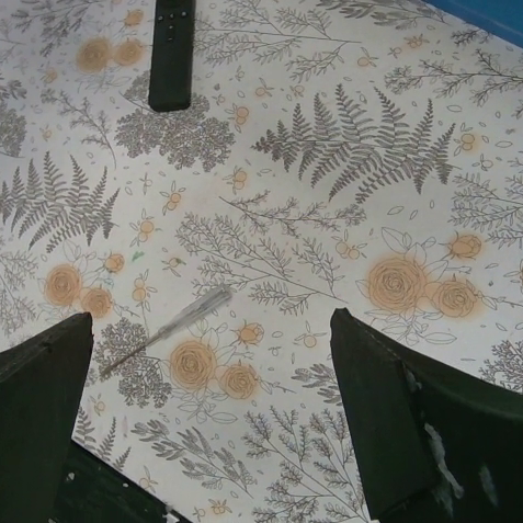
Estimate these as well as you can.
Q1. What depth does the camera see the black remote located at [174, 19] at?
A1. ~40.3cm

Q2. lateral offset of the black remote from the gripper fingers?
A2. 3.8cm to the left

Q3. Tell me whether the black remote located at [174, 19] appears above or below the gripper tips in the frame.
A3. above

